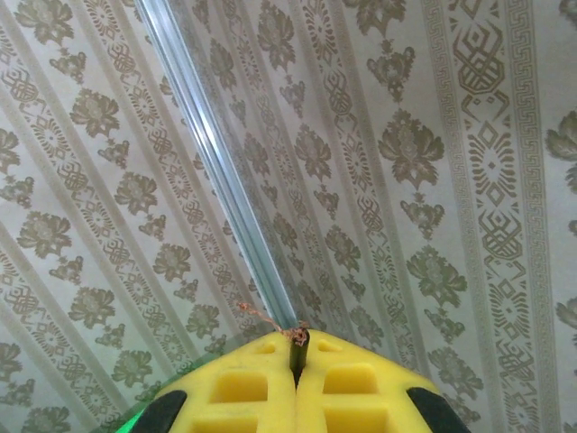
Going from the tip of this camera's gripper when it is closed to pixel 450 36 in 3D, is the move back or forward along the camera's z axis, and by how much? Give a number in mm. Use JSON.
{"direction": "forward", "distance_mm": 145}

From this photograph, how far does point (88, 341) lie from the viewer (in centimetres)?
56.6

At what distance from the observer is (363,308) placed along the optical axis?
0.502m

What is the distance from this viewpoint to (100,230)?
0.555m

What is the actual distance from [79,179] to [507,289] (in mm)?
568

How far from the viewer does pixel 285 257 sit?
2.100 ft

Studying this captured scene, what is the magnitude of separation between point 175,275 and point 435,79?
52.9 centimetres

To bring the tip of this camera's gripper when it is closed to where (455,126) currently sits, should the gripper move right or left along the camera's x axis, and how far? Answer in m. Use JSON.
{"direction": "right", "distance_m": 0.124}

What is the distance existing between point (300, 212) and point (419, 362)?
0.254m

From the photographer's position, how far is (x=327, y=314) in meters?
0.612

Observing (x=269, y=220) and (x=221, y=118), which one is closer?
(x=221, y=118)

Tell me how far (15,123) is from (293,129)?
38.5 centimetres

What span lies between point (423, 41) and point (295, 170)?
9.72 inches

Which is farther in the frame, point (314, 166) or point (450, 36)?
point (314, 166)

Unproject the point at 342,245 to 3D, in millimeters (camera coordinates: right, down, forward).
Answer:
(68, 39, 470)

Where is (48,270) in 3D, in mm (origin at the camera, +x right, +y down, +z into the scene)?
(-364, 81, 522)

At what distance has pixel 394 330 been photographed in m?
0.466

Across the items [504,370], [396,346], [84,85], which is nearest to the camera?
[504,370]

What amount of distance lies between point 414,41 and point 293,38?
0.467 feet

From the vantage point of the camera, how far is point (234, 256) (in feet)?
2.274

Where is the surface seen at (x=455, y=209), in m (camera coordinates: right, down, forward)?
(0.141, -0.006, 0.300)

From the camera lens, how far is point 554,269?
25.6 cm

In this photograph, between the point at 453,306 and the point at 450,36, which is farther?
the point at 453,306

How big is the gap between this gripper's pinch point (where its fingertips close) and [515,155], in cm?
22.7

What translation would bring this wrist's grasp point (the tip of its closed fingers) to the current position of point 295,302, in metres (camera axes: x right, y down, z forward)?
(0.007, 0.138, 0.616)

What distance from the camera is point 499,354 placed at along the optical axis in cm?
33.6

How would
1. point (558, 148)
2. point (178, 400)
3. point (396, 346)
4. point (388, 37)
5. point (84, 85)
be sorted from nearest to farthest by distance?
point (178, 400) → point (558, 148) → point (388, 37) → point (396, 346) → point (84, 85)
